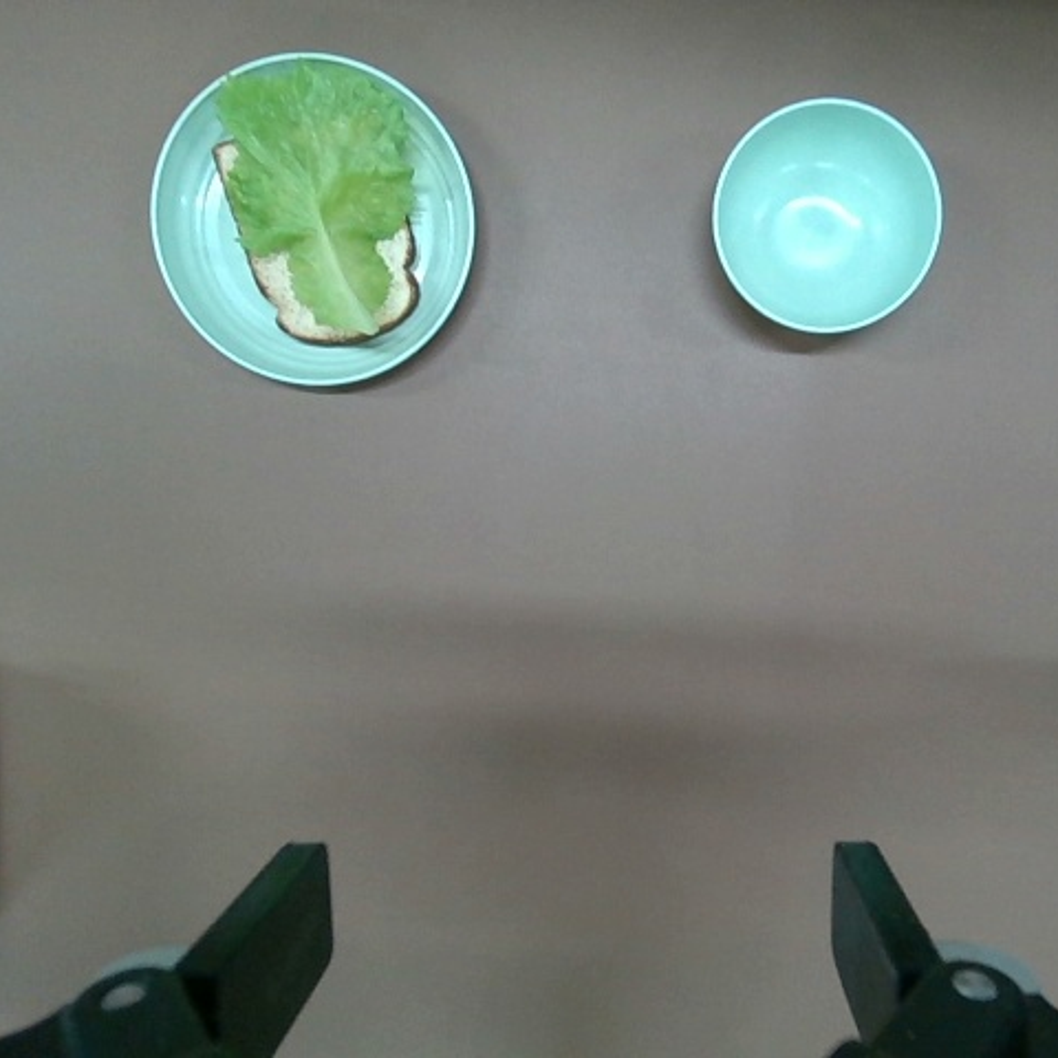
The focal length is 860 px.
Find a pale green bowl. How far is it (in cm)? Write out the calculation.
Pixel: (829, 203)
Endpoints: (827, 100), (827, 331)
Span in the image = 331 - 100 = 231 px
Real span ~ 13.3 cm
Distance = focal length * real span / span in the image = 860 * 13.3 / 231 = 49.5 cm
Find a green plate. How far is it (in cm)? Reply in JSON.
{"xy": [201, 258], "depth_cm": 53.6}
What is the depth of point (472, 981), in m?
0.610
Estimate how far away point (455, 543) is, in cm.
57.3
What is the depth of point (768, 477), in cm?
57.0
